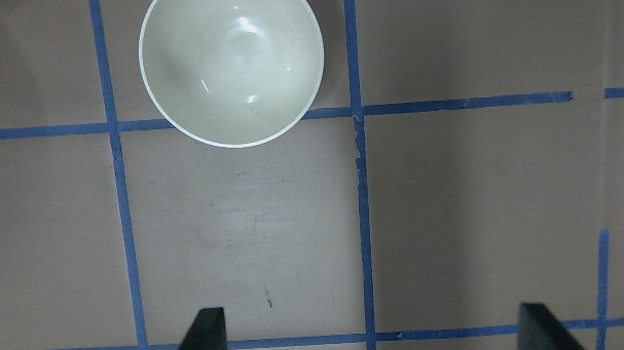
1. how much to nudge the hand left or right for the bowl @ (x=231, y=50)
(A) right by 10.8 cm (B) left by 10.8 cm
(B)
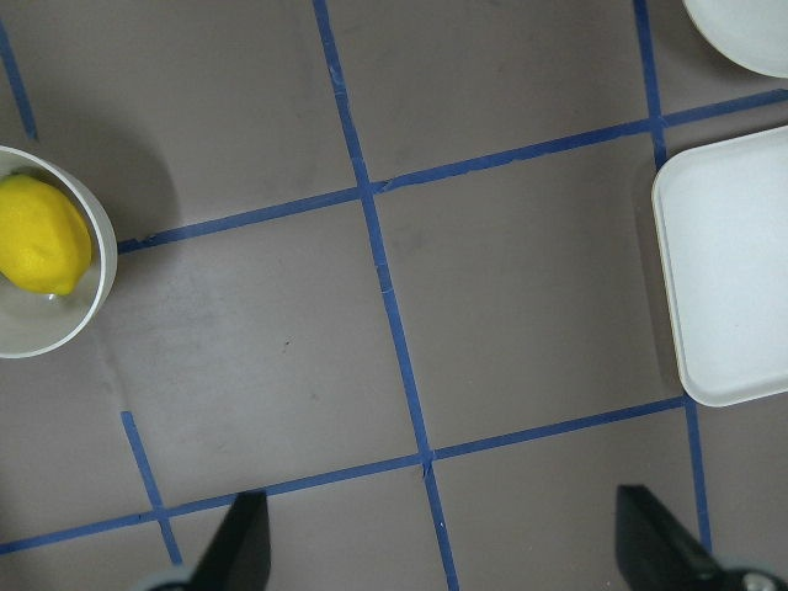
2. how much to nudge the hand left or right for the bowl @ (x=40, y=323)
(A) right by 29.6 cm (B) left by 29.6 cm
(B)
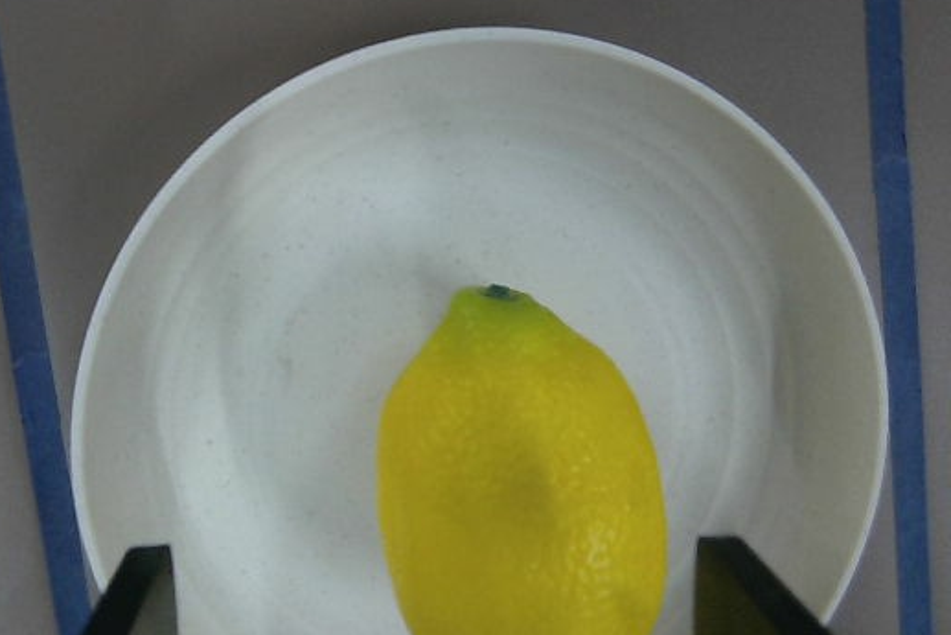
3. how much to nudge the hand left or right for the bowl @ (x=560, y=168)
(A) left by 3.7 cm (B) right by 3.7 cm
(B)
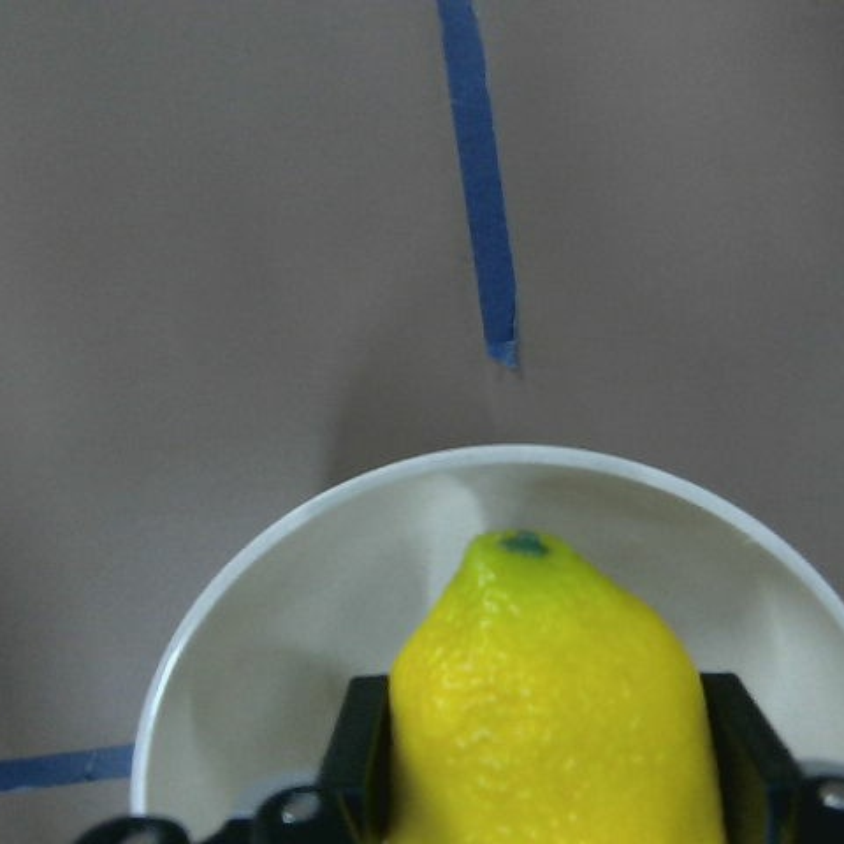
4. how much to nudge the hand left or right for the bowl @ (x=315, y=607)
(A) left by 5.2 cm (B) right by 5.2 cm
(A)
